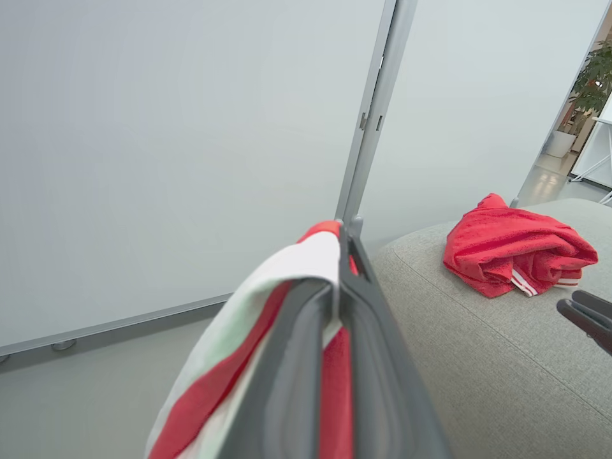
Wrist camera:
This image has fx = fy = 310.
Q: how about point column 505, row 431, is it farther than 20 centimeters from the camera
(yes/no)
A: Yes.
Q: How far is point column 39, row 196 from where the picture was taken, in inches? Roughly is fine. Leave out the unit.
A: 19
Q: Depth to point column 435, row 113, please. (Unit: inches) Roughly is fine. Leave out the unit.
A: 31
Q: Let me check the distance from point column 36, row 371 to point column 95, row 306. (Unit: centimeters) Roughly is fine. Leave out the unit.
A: 16
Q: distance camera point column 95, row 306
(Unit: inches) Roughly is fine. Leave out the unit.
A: 23
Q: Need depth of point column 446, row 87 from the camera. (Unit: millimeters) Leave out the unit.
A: 772
